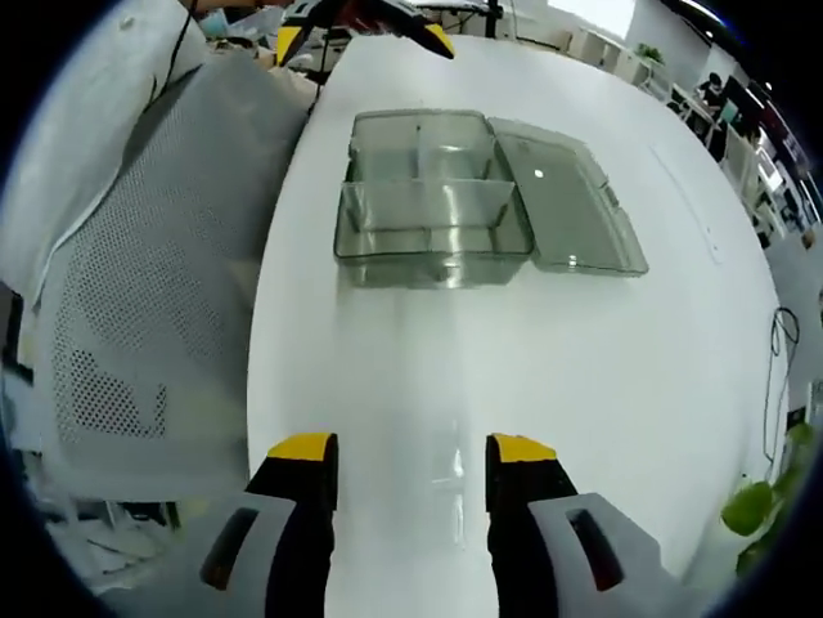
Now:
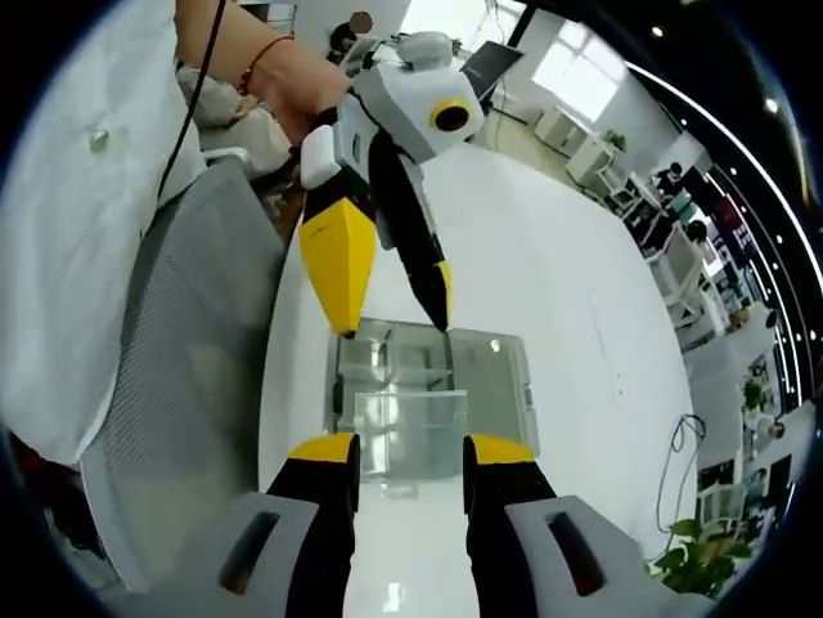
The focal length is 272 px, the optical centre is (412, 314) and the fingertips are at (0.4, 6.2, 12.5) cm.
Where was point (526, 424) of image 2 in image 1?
[618, 227]
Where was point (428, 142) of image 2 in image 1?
out of view
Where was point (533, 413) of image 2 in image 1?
[623, 215]
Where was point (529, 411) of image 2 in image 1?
[617, 212]
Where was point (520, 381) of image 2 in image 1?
[595, 182]
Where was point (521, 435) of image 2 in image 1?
[612, 237]
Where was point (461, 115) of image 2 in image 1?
out of view
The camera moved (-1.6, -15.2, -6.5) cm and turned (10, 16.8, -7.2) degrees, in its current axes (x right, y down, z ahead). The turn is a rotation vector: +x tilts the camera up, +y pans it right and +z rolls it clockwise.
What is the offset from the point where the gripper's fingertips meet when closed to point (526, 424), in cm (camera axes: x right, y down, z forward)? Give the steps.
Match in image 1: (618, 227)
Lens distortion: too large to triangulate
Depth: about 29.4 cm
Right of the camera: about 14.0 cm
Down from the camera: about 13.5 cm
From the fingertips = (right, down, depth) - fingertips = (14.0, 13.5, 29.4) - (0.4, 6.2, 12.5) = (13.6, 7.3, 16.9) cm
Between the fingers? no
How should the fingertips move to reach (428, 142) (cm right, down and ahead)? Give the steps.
Match in image 1: out of view, so can't triangulate
Depth: about 15.7 cm
Right of the camera: about 1.1 cm
Down from the camera: about -11.6 cm
From the fingertips = (right, down, depth) - fingertips = (1.1, -11.6, 15.7) - (0.4, 6.2, 12.5) = (0.7, -17.8, 3.2) cm
Between the fingers? no
